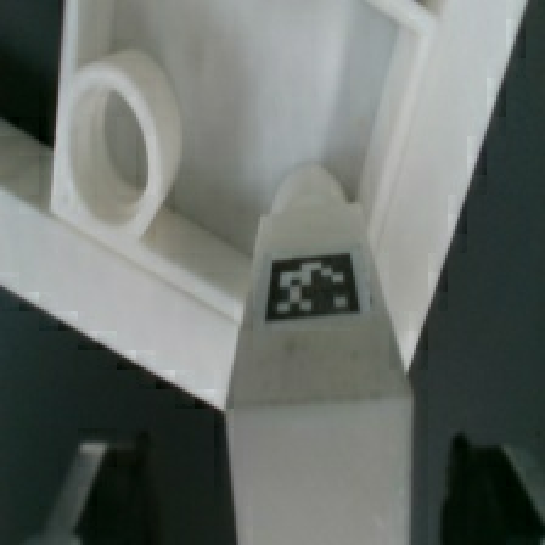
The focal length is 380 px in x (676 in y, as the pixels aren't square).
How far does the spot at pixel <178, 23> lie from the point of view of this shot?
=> 14.5 cm
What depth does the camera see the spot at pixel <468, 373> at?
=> 17.0 cm
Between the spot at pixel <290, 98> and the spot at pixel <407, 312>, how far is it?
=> 6.2 cm
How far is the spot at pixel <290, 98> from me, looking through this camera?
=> 14.8 cm
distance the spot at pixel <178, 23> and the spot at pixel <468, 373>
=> 14.6 cm
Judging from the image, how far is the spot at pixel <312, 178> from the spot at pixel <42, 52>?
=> 10.8 cm
